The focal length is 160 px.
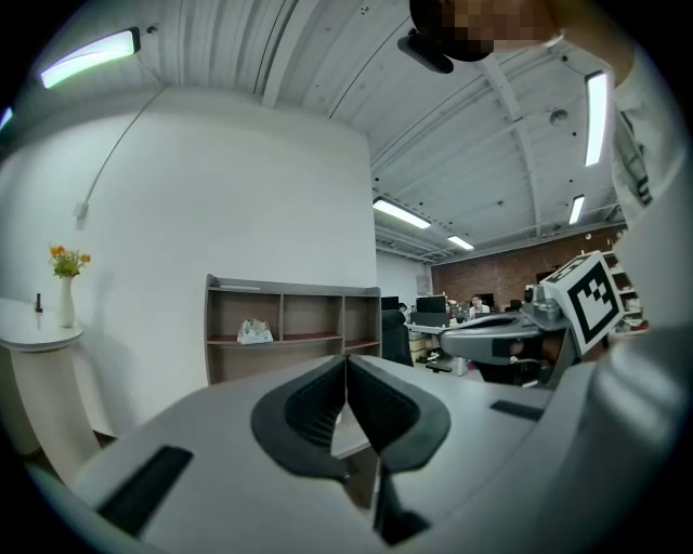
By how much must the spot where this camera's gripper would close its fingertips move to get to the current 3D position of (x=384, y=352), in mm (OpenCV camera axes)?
(344, 632, 1246)

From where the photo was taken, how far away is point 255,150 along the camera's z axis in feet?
2.644

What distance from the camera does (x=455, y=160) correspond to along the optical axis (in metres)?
1.584

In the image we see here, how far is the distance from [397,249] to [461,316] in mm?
2441

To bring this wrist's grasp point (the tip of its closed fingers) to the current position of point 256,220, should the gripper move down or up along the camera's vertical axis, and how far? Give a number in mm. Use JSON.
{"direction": "up", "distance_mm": 349}

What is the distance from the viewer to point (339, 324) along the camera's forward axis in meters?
0.842

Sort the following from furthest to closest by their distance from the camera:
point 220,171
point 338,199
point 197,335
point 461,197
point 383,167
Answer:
point 461,197 > point 383,167 > point 338,199 > point 220,171 > point 197,335

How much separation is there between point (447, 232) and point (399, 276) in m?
1.722

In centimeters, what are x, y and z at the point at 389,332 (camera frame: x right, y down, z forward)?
(40.4, 52.9, 143.2)

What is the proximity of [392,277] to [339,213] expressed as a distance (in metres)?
3.512

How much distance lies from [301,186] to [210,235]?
0.602m

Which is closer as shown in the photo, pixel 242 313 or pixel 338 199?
pixel 242 313

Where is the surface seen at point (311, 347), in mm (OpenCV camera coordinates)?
(-186, 396, 839)

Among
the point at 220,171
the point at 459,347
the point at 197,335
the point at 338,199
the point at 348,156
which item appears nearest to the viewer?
the point at 459,347

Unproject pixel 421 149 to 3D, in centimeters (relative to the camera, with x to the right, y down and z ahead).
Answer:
(89.0, -147.0, 152.5)

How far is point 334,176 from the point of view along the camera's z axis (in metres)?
1.085

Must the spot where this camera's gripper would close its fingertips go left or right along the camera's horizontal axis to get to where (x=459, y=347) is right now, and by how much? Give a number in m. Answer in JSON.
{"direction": "right", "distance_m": 0.109}

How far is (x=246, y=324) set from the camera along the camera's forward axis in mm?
578

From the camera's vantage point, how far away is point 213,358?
1.855 feet

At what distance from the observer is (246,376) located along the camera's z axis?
2.127 feet

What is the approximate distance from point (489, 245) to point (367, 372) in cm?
576.6

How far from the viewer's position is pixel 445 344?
0.154 meters

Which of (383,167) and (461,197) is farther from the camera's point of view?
(461,197)

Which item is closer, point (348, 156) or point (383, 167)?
point (348, 156)

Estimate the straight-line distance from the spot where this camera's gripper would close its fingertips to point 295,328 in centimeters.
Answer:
78.7

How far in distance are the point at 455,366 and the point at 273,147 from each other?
3.866 metres

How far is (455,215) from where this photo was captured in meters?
2.866
